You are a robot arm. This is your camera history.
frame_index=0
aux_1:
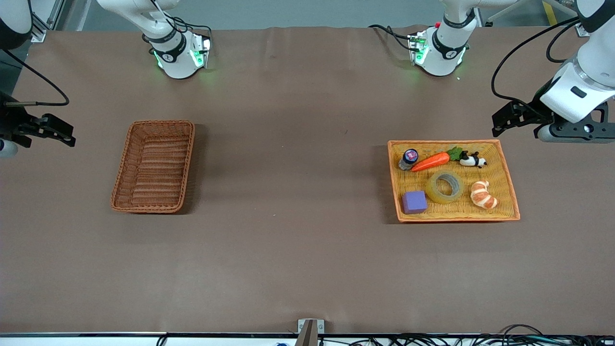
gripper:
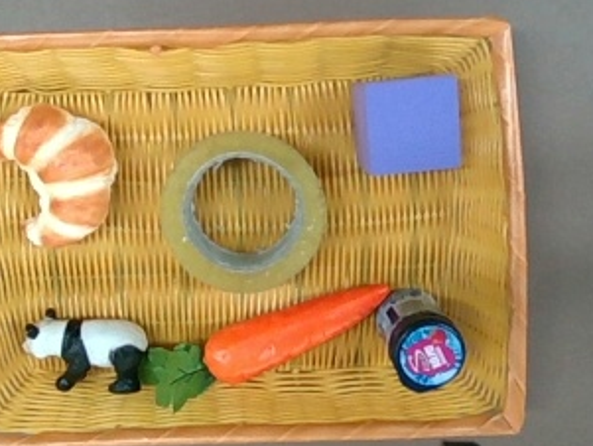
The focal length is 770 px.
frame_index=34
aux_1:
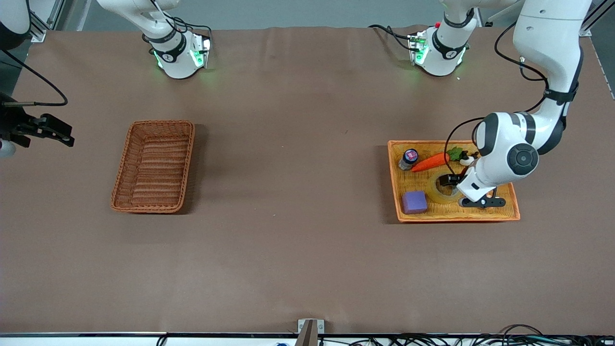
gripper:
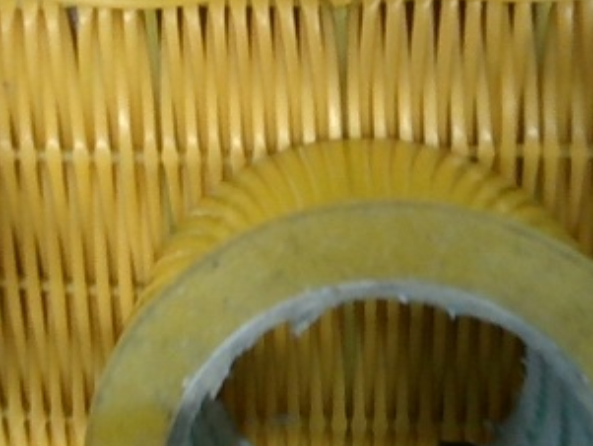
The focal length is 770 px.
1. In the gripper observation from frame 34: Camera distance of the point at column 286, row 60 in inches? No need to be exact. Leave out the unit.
6
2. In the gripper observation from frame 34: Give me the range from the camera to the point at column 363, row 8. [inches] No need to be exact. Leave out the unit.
6
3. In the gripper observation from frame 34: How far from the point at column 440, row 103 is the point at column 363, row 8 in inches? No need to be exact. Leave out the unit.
1
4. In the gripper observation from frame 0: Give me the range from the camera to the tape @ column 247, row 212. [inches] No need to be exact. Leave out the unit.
22
